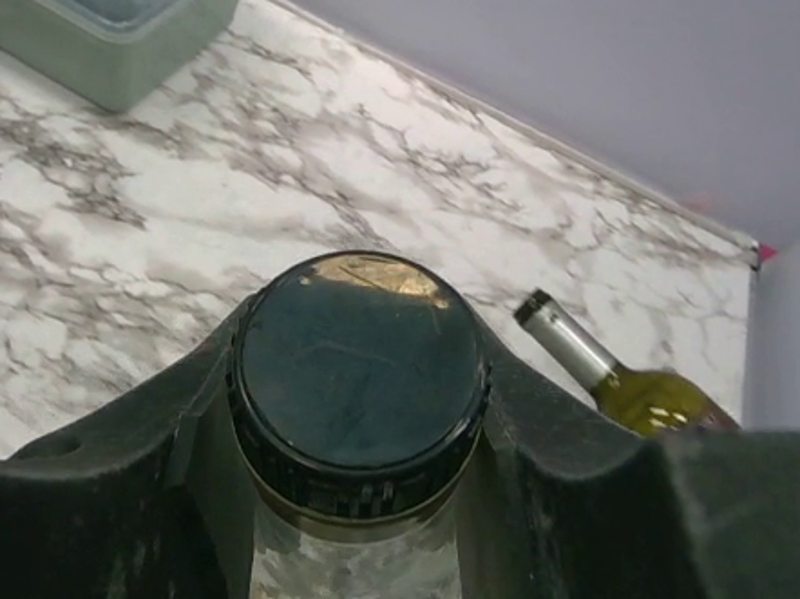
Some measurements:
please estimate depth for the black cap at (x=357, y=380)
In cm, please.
10.2 cm, roughly.
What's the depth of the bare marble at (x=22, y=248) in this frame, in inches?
I'd estimate 21.4 in.
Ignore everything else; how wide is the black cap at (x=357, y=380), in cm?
About 3.6 cm, judging by the image.
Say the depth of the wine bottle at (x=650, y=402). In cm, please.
It's 43.3 cm away.
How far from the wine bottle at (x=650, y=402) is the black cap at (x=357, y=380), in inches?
Around 14.9 in, point to point.
